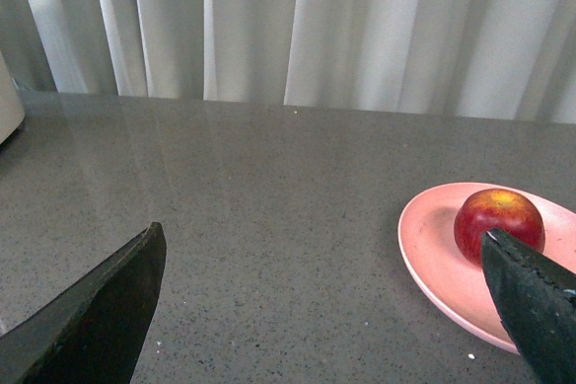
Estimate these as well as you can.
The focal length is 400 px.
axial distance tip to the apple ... 211 millimetres
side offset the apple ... Right 192 millimetres
